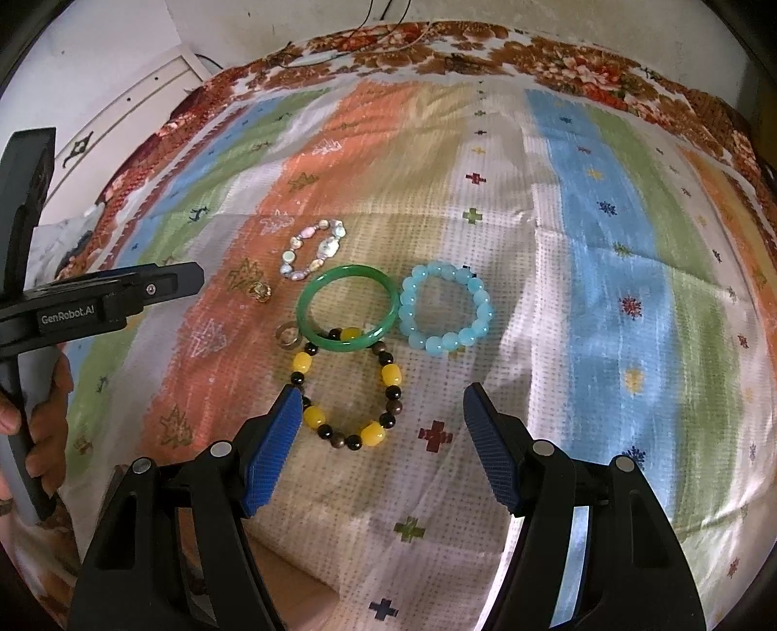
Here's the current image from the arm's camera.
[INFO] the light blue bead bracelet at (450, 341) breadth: 6 cm
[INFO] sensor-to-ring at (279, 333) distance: 21 cm
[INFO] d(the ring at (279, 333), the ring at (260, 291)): 5 cm
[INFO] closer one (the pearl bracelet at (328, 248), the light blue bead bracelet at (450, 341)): the light blue bead bracelet
